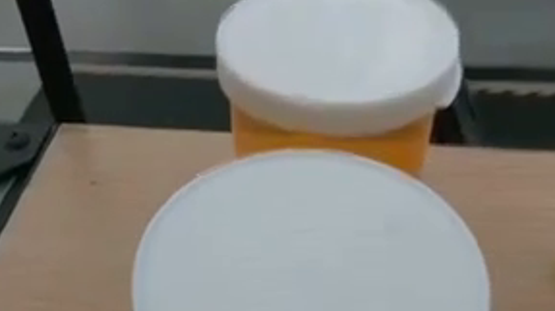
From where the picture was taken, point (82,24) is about 2.0 m away.
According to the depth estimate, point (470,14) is 2.0 m from the camera.
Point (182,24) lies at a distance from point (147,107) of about 0.4 m.
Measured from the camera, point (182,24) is 2.0 m away.
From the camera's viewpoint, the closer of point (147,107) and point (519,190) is point (519,190).
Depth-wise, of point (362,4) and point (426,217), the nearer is point (426,217).
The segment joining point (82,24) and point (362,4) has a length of 2.1 m.
